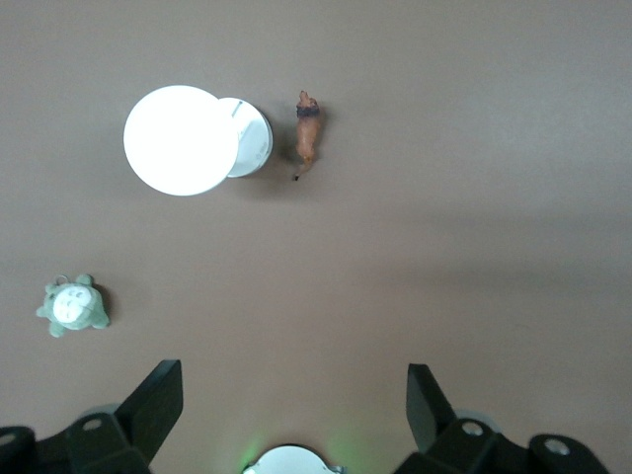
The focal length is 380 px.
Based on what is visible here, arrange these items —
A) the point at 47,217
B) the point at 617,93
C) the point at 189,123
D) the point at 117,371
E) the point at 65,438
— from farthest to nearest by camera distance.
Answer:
the point at 117,371
the point at 47,217
the point at 617,93
the point at 189,123
the point at 65,438

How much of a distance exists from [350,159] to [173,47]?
0.325 m

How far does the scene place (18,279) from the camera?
67.9 centimetres

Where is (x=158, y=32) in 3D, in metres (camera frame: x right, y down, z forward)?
(-0.248, -0.323, 0.586)

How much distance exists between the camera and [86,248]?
662 mm

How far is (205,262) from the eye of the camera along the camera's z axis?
2.160 feet

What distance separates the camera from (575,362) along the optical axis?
0.668 meters

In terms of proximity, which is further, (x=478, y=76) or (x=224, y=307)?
(x=224, y=307)

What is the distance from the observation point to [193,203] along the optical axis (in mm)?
639

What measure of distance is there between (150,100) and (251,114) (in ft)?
0.656

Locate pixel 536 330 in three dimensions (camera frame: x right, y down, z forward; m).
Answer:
(0.378, 0.155, 0.659)

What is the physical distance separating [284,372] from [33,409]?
49.8 cm

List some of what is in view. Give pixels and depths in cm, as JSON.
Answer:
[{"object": "lion statue", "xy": [307, 139], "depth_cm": 55.9}]

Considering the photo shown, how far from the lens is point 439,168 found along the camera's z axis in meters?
0.611

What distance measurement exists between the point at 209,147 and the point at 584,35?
0.573 metres

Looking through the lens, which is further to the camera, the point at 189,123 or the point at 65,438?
the point at 189,123

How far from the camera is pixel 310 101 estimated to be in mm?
532

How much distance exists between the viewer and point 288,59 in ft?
1.927
